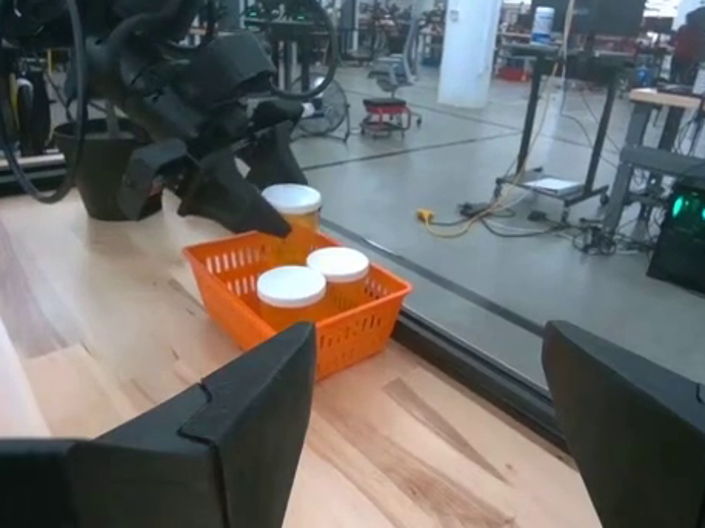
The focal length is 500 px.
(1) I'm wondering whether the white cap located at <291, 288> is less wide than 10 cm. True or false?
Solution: true
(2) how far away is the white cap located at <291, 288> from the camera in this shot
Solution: around 32.6 cm
